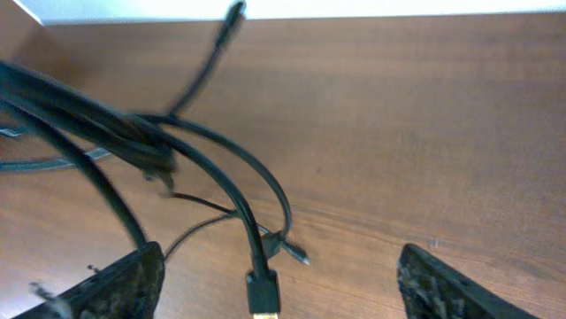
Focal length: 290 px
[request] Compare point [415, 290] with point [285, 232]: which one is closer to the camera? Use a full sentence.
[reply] In the comparison between point [415, 290] and point [285, 232], the closer to the camera is point [415, 290].
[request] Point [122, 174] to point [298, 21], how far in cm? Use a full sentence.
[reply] Going straight from point [122, 174] to point [298, 21] covers 45.4 centimetres.
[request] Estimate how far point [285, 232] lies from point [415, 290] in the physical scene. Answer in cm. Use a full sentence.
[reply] Point [415, 290] and point [285, 232] are 31.8 centimetres apart.
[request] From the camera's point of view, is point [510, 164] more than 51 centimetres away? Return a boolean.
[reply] false
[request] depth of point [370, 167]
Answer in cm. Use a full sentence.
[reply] The distance between the lens and point [370, 167] is 41.4 centimetres.
